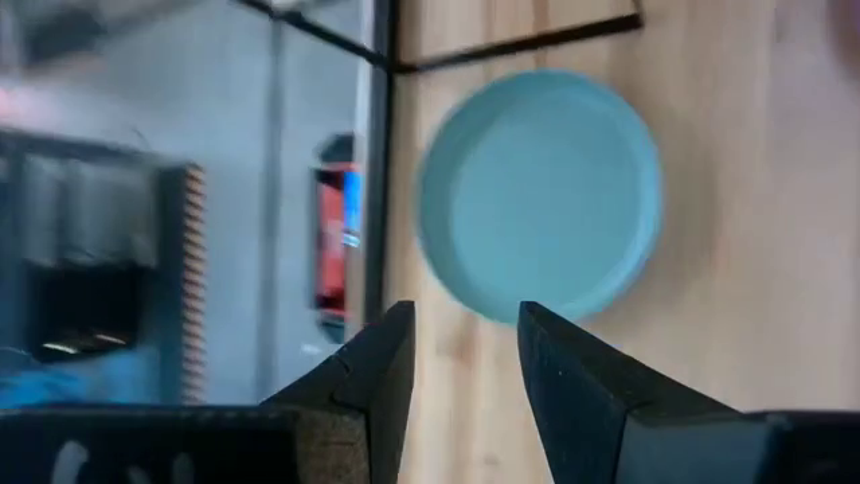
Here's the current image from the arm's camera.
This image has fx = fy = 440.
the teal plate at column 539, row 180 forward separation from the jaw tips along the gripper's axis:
22.7cm
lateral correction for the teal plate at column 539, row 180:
Right
